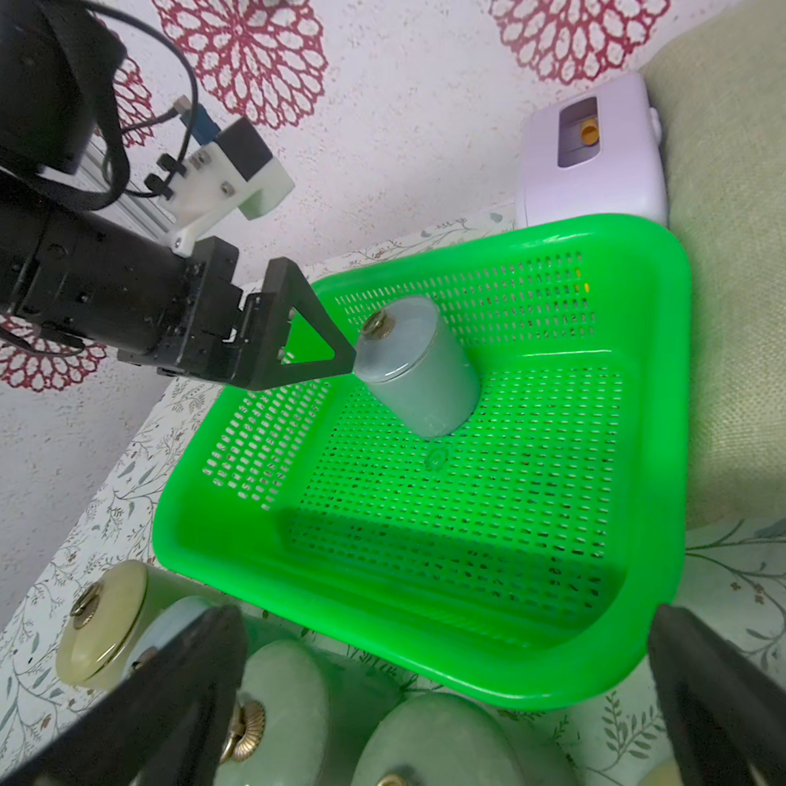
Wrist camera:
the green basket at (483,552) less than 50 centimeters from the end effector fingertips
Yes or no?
Yes.
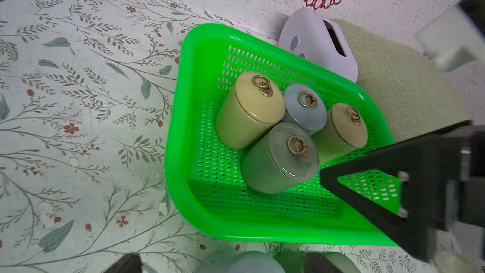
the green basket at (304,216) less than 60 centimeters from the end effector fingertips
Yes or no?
Yes.
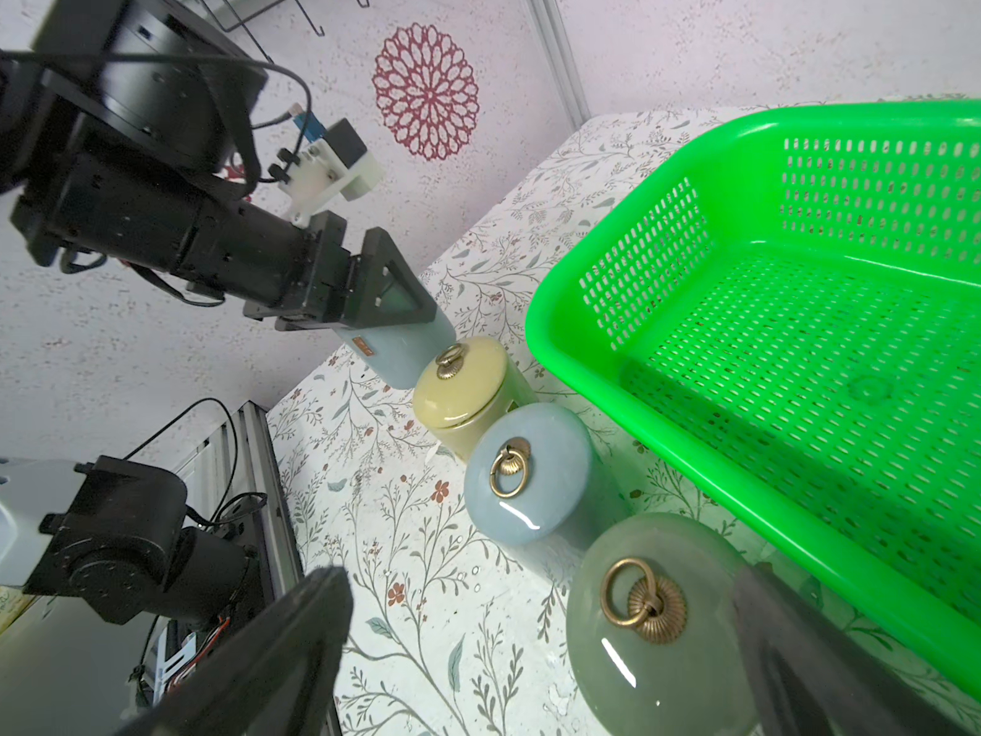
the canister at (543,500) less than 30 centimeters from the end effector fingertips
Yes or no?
Yes.
